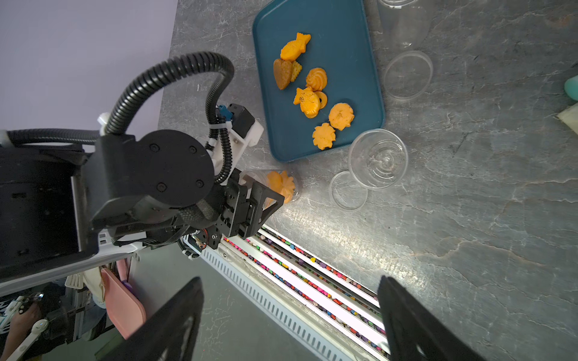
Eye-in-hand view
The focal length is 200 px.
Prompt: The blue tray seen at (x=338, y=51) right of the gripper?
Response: Yes

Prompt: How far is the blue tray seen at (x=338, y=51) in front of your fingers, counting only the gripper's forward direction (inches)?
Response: I'd say 13.7 inches.

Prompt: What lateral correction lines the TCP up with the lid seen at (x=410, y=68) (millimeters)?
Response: Something like 178 millimeters to the right.

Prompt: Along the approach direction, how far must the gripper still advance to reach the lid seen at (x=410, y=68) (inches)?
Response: 11.0 inches ahead.

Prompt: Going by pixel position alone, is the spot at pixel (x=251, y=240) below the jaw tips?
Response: No.

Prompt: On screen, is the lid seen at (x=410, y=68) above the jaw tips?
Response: Yes.

